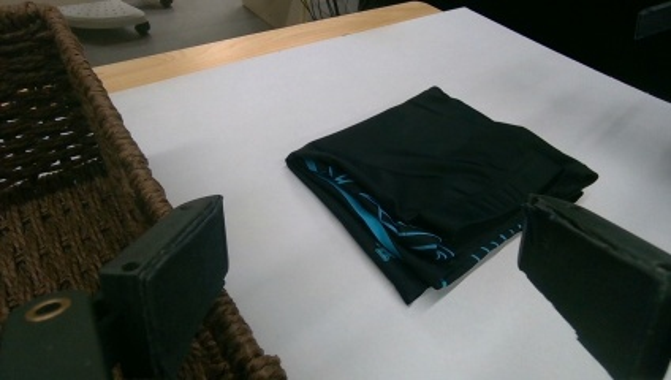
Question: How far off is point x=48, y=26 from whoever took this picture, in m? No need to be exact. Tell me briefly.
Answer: In this image, the depth of point x=48, y=26 is roughly 0.19 m.

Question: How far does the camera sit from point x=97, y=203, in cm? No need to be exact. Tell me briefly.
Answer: From where the picture was taken, point x=97, y=203 is about 24 cm away.

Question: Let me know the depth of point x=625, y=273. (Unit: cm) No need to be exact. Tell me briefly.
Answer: In camera coordinates, point x=625, y=273 has a depth of 6 cm.

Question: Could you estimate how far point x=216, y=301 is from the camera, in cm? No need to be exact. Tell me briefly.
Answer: The depth of point x=216, y=301 is 9 cm.

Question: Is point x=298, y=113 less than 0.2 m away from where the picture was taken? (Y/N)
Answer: N

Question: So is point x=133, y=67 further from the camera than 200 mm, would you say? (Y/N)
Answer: Y

